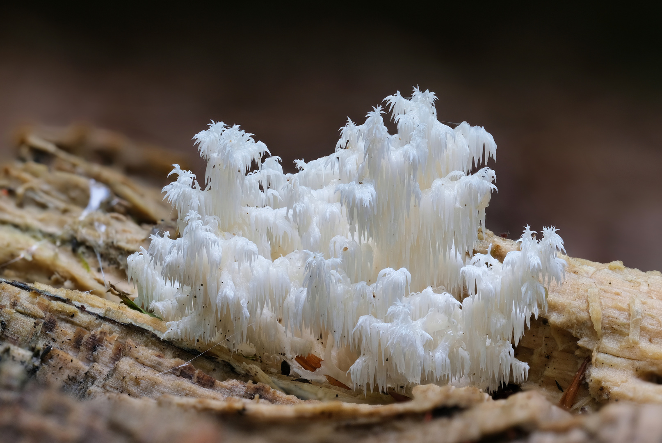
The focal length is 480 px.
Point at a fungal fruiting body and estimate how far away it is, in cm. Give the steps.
Pixel: (349, 254)
Edges: (134, 254), (561, 274)
Apparent size = √((561 - 134)² + (274 - 254)²) = 427 px
Real size ≈ 7.9 cm
Depth = focal length × real size / apparent size = 480 × 7.9 / 427 = 8.9 cm
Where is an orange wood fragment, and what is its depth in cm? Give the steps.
Pixel: (573, 387)
Edges: (563, 408), (589, 355)
Apparent size = √((589 - 563)² + (408 - 355)²) = 59 px
Real size ≈ 1.1 cm
Depth = focal length × real size / apparent size = 480 × 1.1 / 59 = 8.9 cm
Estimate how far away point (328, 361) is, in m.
0.098
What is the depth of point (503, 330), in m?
0.086
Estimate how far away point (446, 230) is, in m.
0.089
